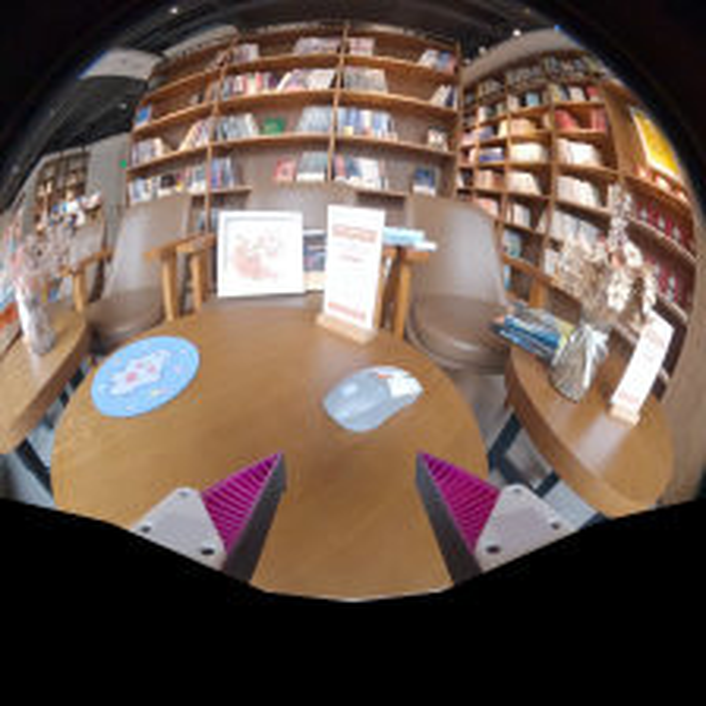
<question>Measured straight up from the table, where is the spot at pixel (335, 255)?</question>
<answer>13.0 centimeters</answer>
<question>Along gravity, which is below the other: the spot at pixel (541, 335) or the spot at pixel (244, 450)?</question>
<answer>the spot at pixel (244, 450)</answer>
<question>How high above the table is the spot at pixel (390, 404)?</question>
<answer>1.8 centimeters</answer>
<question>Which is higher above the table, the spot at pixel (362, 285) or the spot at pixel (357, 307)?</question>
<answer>the spot at pixel (362, 285)</answer>
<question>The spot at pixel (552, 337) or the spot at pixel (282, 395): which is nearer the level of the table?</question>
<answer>the spot at pixel (282, 395)</answer>
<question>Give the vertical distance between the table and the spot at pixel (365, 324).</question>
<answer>2.6 centimeters</answer>
